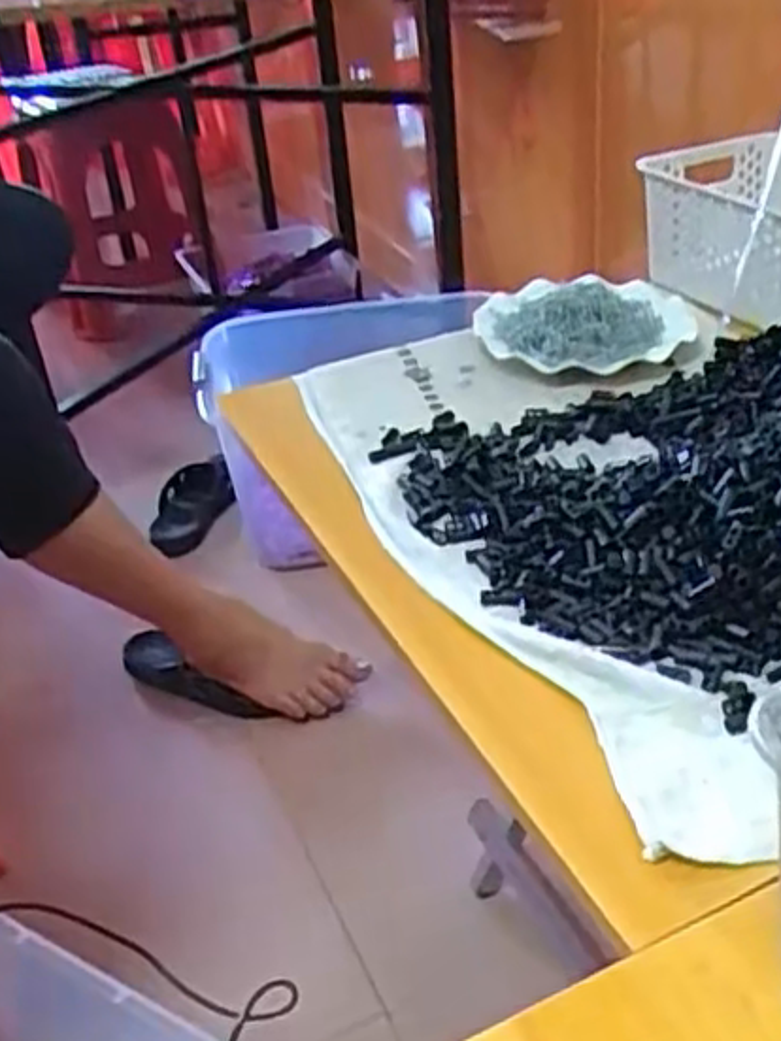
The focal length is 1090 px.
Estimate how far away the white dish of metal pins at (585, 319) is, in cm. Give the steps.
Opposite edges: (471, 325), (698, 325)
Real span ≈ 18.7 cm
Span in the image = 698 - 471 = 227 px
Distance = focal length · real span / span in the image = 1090 · 18.7 / 227 = 89.8 cm
